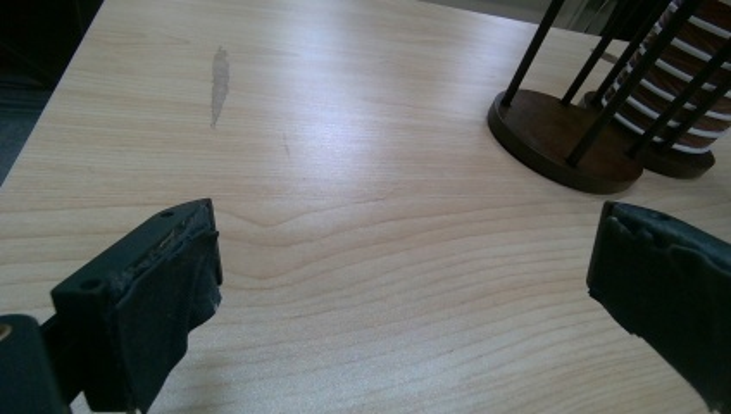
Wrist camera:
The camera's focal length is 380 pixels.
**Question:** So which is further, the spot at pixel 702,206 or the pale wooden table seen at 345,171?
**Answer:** the spot at pixel 702,206

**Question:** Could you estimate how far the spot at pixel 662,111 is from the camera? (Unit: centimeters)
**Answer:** 25.9 centimeters

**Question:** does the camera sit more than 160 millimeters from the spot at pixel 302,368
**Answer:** no

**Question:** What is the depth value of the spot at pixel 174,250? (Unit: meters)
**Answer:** 0.069 meters

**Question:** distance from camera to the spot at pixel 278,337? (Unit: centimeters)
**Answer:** 12.1 centimeters

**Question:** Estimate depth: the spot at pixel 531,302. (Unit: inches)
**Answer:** 6.2 inches

